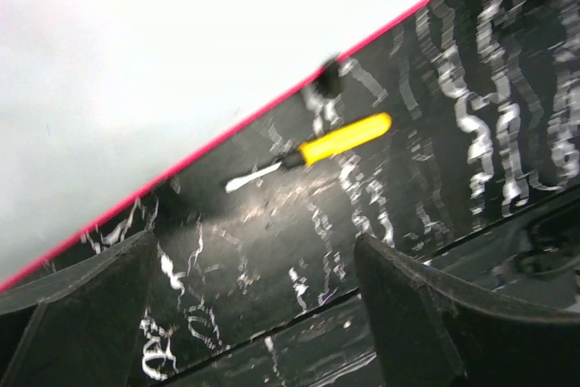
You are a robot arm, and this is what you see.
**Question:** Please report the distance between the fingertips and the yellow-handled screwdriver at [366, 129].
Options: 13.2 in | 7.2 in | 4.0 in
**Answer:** 7.2 in

